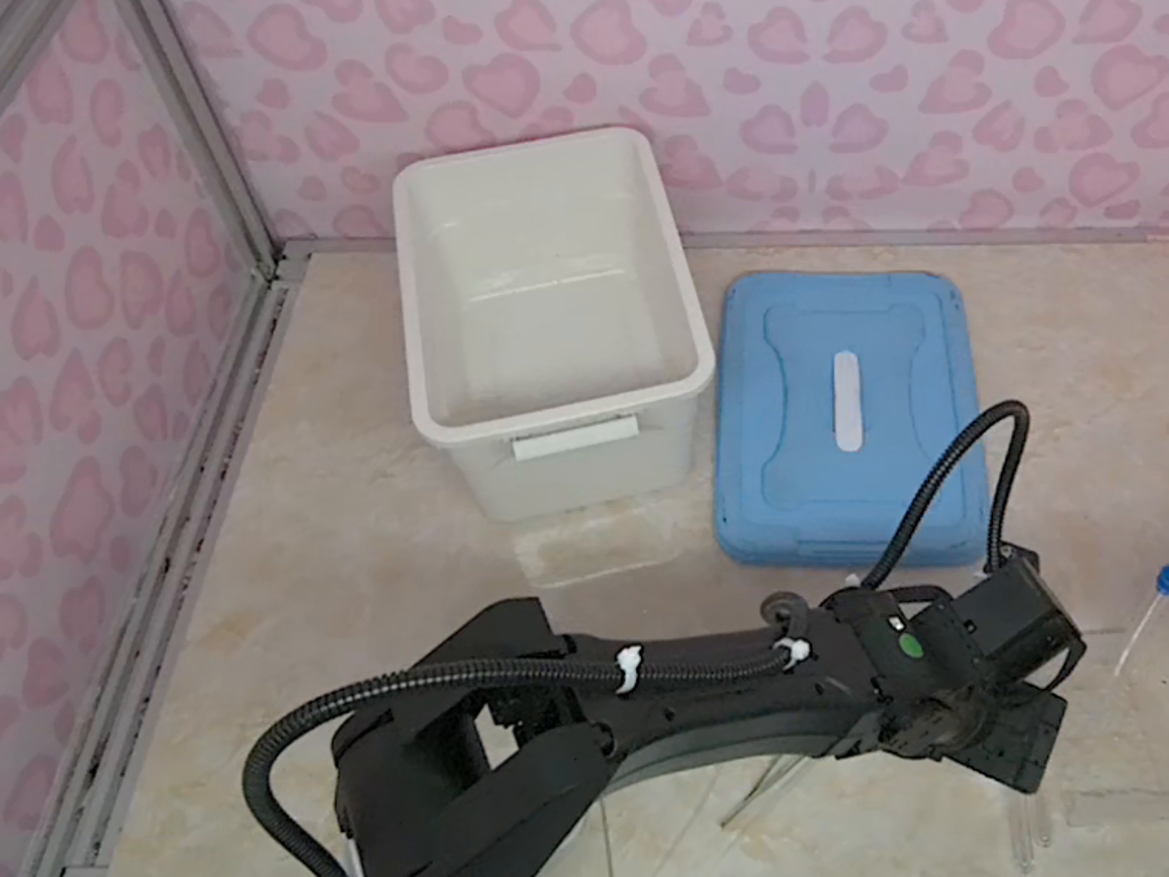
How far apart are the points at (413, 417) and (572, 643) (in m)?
0.424
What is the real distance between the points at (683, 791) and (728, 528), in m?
0.220
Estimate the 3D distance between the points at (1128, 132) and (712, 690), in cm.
84.1
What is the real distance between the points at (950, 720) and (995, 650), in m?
0.050
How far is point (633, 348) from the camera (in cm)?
114.0
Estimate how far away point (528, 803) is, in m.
0.450
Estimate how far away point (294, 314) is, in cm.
119.2
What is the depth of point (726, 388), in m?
1.095
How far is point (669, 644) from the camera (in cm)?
53.9
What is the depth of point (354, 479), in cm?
105.3
